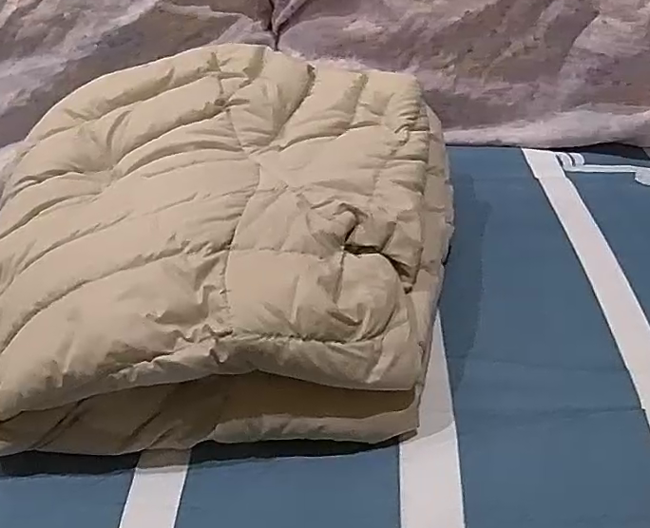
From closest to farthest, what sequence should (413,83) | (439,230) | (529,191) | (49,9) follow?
1. (439,230)
2. (413,83)
3. (529,191)
4. (49,9)

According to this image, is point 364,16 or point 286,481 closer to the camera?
point 286,481

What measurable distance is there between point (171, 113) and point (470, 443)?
268 millimetres

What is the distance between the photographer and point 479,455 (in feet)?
0.83

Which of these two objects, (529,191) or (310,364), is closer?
(310,364)

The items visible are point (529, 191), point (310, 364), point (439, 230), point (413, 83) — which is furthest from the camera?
point (529, 191)

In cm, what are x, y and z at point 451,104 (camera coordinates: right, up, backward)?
(11.7, 14.7, -51.3)

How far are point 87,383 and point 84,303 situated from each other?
3.7 centimetres

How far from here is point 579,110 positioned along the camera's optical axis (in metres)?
0.49

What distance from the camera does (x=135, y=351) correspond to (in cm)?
23.8

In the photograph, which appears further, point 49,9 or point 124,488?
point 49,9

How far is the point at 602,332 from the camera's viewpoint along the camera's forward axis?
12.26 inches

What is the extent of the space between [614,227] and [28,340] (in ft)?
1.27

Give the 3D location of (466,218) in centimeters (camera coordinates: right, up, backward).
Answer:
(10.3, 3.6, -42.0)

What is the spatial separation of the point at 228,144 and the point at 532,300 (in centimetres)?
20.4

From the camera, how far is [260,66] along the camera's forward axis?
39.9 centimetres

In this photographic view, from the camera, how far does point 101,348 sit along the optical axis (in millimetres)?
238

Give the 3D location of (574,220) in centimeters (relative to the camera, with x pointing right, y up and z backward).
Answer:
(18.4, 4.0, -40.8)

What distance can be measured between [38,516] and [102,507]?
3.7cm

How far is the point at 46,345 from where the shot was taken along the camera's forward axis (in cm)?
24.5

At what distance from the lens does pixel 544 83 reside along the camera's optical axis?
1.599 ft

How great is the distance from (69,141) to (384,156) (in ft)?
0.68

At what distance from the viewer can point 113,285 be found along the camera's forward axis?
0.831ft
